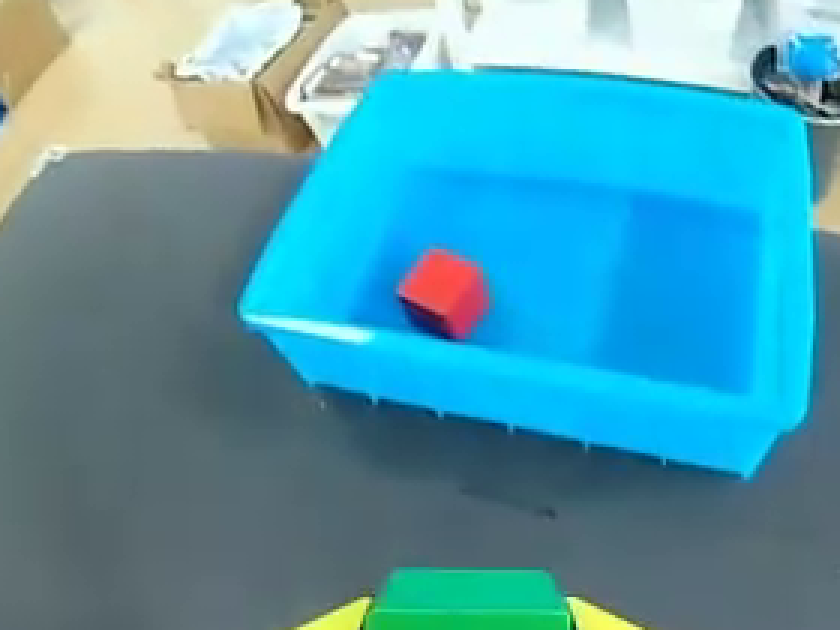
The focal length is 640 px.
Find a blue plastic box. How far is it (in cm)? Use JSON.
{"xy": [634, 217], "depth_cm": 32.4}
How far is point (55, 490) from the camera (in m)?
0.30
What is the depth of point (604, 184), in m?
0.34
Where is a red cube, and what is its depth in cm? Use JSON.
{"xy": [442, 292], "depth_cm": 28.6}
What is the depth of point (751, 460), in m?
0.24
